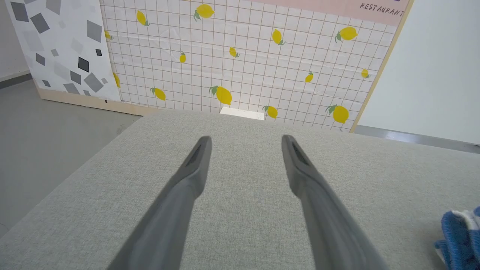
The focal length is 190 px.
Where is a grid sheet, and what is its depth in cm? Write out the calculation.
Pixel: (262, 76)
Endpoints: (108, 42), (375, 75)
Size in pixels = sqrt((375 - 108)^2 + (75 - 42)^2) = 269 px
Actual size ≈ 122.2 cm
Depth = focal length * actual size / size in pixels = 190 * 122.2 / 269 = 86.3 cm
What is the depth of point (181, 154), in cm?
30.2
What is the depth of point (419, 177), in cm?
29.9
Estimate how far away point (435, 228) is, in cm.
21.4
